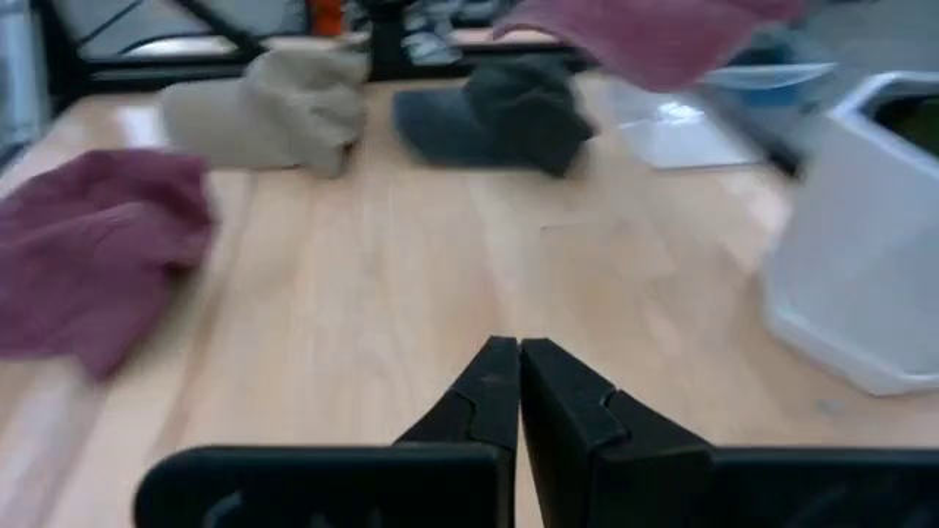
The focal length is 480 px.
Q: Looking at this picture, how long is the hat at (279,118) (metres)? Tell me briefly.
A: 0.182 meters or so.
Q: How far does the hat at (279,118) lie from the point of view of this shot (metres)? Tell me briefly.
A: 0.417 meters from the camera.
